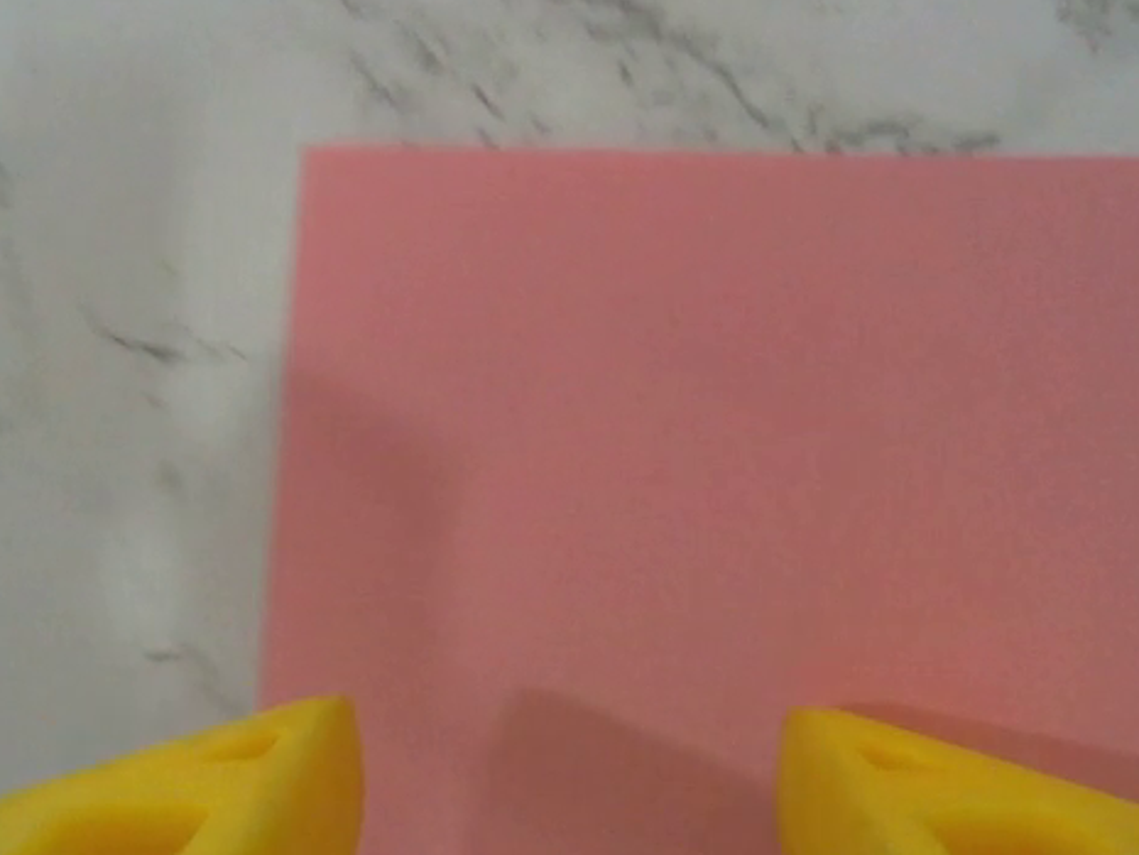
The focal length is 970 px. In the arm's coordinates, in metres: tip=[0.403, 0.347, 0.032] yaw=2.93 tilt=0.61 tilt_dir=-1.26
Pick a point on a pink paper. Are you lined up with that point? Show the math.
Pink paper: at (677, 447)
Spot straight below the gripper: (607, 722)
Gap right in the image ≈ 0.008 m
Gap up in the image ≈ 0.029 m
Image right, in the arm's axes = (cos(yaw), sin(yaw)) = (cos(2.93), sin(2.93)) = (-0.978, 0.210)
Image up, in the arm's axes = (-sin(yaw), cos(yaw)) = (-0.210, -0.978)
Move = gap right × image right + gap up × image up = 0.008 × (-0.978, 0.210) + 0.029 × (-0.210, -0.978) = (-0.014, -0.027) m
Target = tip + move = (0.403, 0.347) + (-0.014, -0.027) = (0.389, 0.320) m
Length of the move = √((-0.014)² + (-0.027)²) = 0.030 m
Lined up (within 0.02 m)? 0.030 ≥ 0.02, so no
